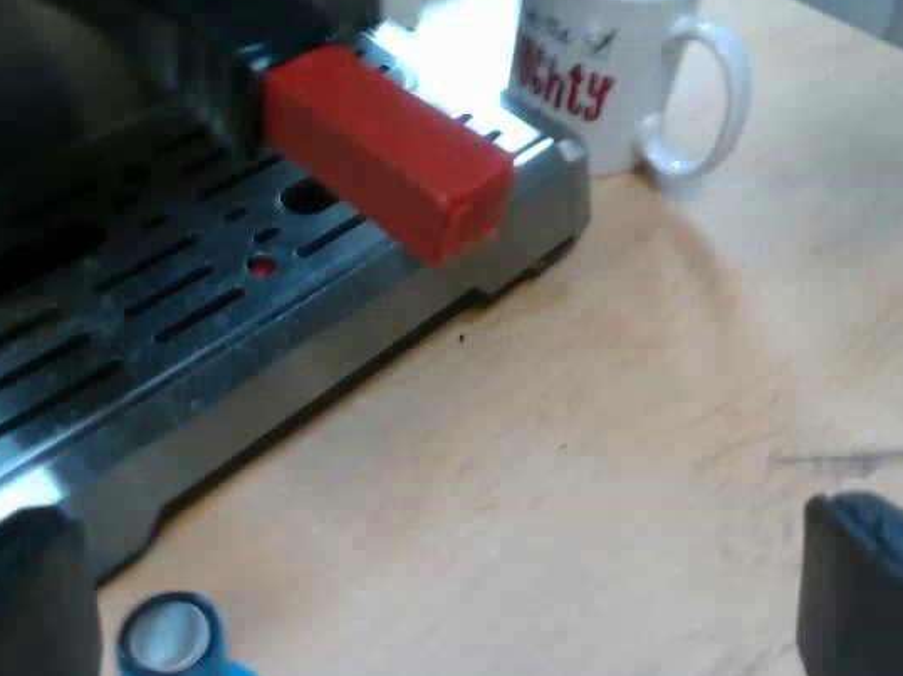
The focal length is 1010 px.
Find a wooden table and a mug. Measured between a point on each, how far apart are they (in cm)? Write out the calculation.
Wooden table: pixel (638, 423), depth ≈ 39.6 cm
Mug: pixel (613, 37), depth ≈ 44.5 cm
Difference across the image ≈ 16.5 cm
Depth difference = 44.5 - 39.6 = 4.9 cm
Straight-line distance = sqrt(difference across the image^2 + depth difference^2) = sqrt(16.5^2 + 4.9^2) = 17.2 cm
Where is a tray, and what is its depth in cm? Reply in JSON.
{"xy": [135, 322], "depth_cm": 32.8}
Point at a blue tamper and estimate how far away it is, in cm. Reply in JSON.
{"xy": [182, 666], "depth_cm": 23.7}
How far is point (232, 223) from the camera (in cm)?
36.6
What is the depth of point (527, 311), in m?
0.433
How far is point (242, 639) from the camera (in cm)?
31.9
